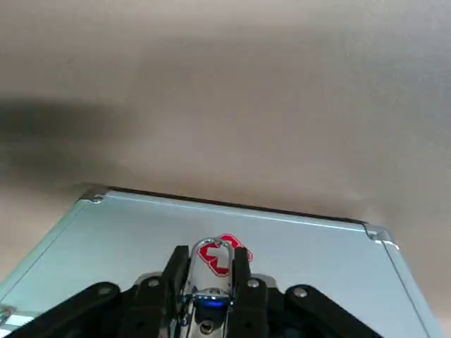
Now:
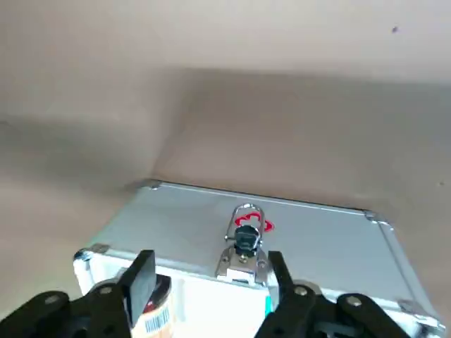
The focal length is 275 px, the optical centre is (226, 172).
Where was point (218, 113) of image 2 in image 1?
[177, 101]
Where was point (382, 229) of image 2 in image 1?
[388, 251]
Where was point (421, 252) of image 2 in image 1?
[427, 271]
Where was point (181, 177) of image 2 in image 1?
[134, 184]
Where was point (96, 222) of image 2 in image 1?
[32, 238]
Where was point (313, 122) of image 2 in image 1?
[302, 114]
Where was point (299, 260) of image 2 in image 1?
hidden
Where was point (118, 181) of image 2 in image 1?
[54, 189]
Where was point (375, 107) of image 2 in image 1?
[384, 94]
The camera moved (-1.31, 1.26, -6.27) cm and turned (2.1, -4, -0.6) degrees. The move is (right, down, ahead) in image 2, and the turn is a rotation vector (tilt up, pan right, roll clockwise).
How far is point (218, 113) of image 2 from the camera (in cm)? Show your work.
Match in image 1: (177, 101)
Lens distortion: small
Corrected for the turn = (177, 101) rotated by (-2.1, 4, 0.6) degrees = (198, 112)
Shift in x = 198 - 218 = -20 px
Pixels from centre = 198 - 226 = -28 px
Depth = (focal length * move right - pixels from centre * move ahead) / shift = (275 * (-1.31) - (-28) * (-6.27)) / (-20) = (-360.25 - 175.56) / (-20) = -535.81 / (-20) = 26.8 cm
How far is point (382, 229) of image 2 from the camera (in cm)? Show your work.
Match in image 1: (388, 251)
Lens distortion: small
Corrected for the turn = (388, 251) rotated by (-2.1, 4, 0.6) degrees = (416, 268)
Shift in y = 268 - 229 = 39 px
Pixels from centre = 268 - 172 = 96 px
Depth = (focal length * move down - pixels from centre * move ahead) / shift = (275 * 1.26 - 96 * (-6.27)) / 39 = (346.5 - (-601.92)) / 39 = 948.42 / 39 = 24.3 cm
